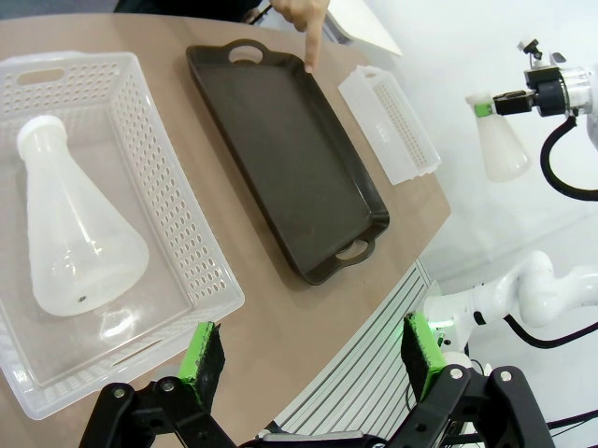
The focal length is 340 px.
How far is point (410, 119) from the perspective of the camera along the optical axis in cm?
85.2

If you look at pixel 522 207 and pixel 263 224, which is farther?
pixel 522 207

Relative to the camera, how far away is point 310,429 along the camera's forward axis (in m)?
0.541

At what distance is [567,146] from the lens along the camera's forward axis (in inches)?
45.56

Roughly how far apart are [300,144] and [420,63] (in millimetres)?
1234

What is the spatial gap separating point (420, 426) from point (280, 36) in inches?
29.96

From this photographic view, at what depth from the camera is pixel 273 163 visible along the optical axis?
0.500 m

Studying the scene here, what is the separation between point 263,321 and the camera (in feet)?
1.295

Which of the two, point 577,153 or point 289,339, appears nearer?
point 289,339

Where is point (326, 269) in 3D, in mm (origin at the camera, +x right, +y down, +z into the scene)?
(40, 58, 483)

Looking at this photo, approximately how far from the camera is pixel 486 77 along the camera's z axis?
1.281 meters

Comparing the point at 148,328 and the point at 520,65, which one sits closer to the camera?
the point at 148,328

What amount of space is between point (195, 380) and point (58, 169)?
0.770 ft

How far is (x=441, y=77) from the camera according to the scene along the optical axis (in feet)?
4.593

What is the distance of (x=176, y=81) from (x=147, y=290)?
0.957 ft

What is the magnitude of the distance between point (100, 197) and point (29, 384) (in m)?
0.178

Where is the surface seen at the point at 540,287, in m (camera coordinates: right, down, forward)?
(0.586, 0.141, 0.665)

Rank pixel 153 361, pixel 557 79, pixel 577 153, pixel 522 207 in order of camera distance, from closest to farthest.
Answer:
pixel 153 361, pixel 557 79, pixel 577 153, pixel 522 207

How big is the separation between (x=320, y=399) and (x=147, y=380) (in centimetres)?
39.8

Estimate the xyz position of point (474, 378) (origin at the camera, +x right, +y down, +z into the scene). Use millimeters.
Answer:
(56, 48, 91)

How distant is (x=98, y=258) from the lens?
8.57 inches

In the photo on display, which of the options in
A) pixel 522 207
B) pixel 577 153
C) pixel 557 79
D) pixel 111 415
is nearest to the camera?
pixel 111 415

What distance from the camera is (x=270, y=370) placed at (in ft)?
1.234
